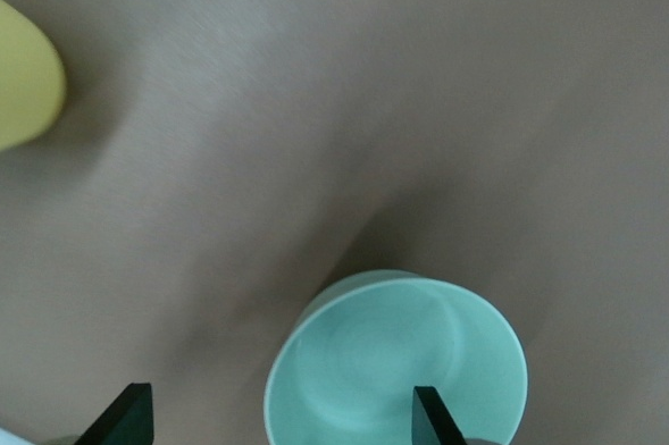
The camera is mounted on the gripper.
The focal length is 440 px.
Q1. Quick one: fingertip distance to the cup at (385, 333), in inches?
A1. From the end effector fingertips to the cup at (385, 333) it is 3.5 in.

